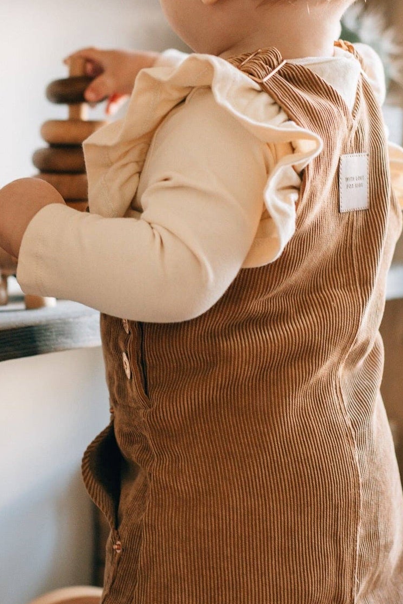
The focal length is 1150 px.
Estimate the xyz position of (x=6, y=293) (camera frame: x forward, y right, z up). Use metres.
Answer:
(1.26, -0.22, 0.01)

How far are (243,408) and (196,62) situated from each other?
27 cm

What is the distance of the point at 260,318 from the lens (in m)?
0.91

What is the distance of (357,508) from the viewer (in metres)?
0.97

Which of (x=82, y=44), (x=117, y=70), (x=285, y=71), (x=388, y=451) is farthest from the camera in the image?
(x=82, y=44)

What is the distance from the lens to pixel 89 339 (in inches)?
46.1

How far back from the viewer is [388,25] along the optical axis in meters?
1.71

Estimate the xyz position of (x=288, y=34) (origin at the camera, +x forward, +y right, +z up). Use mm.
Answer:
(916, 70, 214)

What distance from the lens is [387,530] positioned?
103 centimetres

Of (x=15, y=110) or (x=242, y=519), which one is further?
(x=15, y=110)

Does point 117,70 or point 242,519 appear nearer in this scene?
point 242,519

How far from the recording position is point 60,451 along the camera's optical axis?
5.09ft

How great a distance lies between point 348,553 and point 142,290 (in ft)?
1.00

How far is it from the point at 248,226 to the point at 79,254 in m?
0.13

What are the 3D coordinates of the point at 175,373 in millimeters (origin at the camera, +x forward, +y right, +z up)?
(920, -21, -56)

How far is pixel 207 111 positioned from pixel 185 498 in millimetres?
308

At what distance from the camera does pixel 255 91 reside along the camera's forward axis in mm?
839

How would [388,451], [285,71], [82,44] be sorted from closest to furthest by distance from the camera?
[285,71] → [388,451] → [82,44]

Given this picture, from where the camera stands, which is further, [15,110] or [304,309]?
[15,110]

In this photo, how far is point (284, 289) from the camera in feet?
2.99

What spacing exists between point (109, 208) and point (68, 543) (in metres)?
0.80

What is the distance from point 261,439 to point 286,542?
3.4 inches

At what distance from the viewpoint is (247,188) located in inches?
32.4
